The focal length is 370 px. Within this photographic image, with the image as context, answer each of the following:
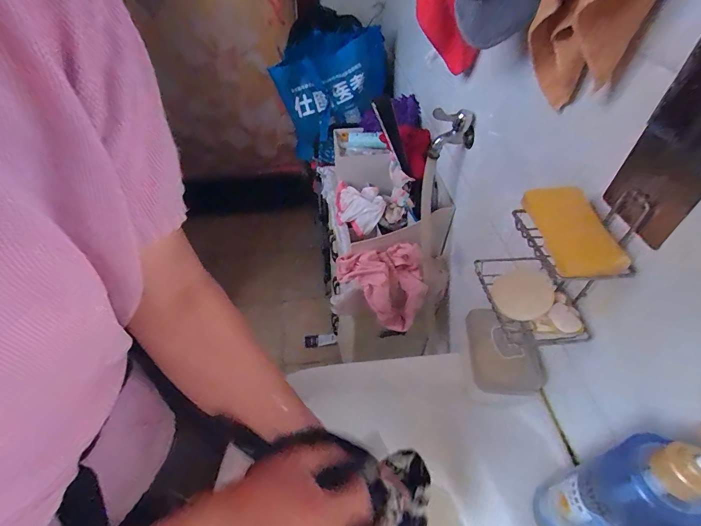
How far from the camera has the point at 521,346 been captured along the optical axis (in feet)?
1.603

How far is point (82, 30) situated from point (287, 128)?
1890mm

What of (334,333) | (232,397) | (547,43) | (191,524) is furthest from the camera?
(334,333)

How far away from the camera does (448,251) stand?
0.823 m

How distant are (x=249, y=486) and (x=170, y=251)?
0.687 ft

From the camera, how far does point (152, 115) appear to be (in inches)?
9.16

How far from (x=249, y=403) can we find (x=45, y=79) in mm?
278

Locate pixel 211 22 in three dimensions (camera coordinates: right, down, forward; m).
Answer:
(-0.636, -1.104, 1.679)

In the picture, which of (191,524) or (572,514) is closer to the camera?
(191,524)

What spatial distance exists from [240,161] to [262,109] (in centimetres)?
34.7

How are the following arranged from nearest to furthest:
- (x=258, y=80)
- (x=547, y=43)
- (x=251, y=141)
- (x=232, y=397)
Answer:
(x=232, y=397), (x=547, y=43), (x=258, y=80), (x=251, y=141)

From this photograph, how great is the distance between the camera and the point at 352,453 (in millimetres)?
347

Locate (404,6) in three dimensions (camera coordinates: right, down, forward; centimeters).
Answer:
(15.5, -73.8, 105.4)

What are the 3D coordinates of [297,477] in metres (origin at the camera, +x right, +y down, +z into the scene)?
(-0.046, 0.185, 0.316)

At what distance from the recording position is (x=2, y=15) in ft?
0.480

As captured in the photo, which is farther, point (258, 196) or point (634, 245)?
point (258, 196)

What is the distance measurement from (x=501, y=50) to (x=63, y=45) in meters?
0.518

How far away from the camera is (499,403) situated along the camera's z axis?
0.482 m

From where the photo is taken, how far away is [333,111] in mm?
1054

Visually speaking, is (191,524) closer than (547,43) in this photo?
Yes

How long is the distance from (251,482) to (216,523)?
36 millimetres

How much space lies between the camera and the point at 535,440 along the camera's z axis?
1.498 feet

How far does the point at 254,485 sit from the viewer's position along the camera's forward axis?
310mm
